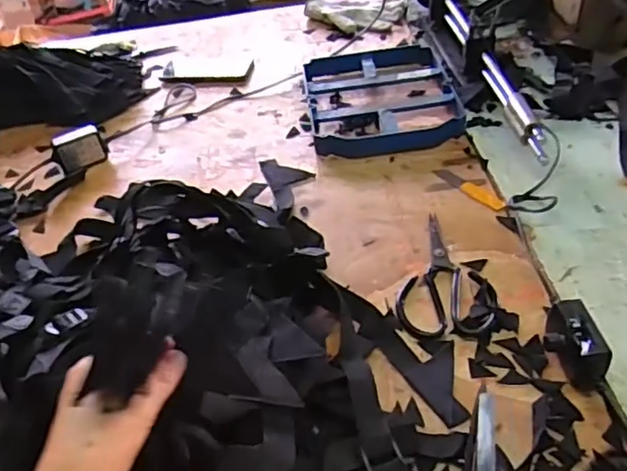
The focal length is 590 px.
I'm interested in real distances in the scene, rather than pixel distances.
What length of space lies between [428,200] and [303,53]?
17.58 inches

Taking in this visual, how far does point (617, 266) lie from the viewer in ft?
2.056

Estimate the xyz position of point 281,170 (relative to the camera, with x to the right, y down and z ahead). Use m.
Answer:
(-0.045, -0.090, 0.827)

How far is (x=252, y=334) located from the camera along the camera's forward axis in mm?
533

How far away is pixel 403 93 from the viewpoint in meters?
0.922

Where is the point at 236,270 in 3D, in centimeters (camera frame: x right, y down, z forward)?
(-8.1, 3.6, 62.0)

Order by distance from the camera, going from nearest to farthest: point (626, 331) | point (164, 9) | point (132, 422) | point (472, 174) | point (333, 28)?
point (132, 422) → point (626, 331) → point (472, 174) → point (333, 28) → point (164, 9)

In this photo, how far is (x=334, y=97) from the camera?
3.061 ft

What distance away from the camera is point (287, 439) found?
47.6 centimetres

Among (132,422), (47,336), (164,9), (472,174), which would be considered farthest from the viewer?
(164,9)

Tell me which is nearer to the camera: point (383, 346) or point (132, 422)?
point (132, 422)

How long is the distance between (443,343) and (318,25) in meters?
0.743

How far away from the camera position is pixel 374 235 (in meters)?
0.719

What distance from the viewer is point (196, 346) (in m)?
0.411

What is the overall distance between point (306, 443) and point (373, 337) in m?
0.136

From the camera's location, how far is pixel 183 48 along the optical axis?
3.675 ft

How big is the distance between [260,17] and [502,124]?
58.3cm

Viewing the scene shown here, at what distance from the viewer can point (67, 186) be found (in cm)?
84.3

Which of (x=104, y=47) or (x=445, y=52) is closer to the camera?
(x=445, y=52)

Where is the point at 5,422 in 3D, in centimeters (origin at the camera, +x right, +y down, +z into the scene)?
(-25.3, 15.3, 48.8)

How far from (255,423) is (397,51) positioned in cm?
69.8

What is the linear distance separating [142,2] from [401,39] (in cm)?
60.2

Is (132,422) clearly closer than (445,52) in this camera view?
Yes
